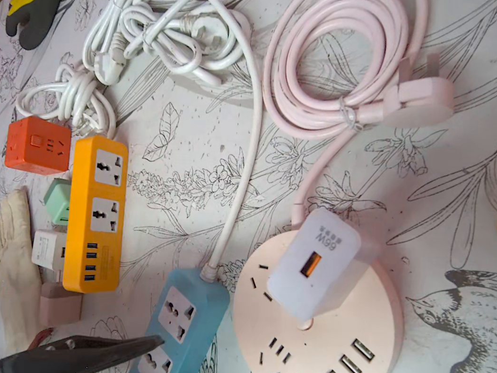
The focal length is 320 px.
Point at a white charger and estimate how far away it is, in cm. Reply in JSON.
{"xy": [328, 256], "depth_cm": 15.3}
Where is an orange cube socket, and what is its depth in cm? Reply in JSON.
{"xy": [39, 144], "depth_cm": 42.7}
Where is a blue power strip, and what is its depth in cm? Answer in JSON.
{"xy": [187, 318], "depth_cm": 26.3}
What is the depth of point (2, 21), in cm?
69.0
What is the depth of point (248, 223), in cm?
27.4
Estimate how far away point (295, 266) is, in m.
0.161
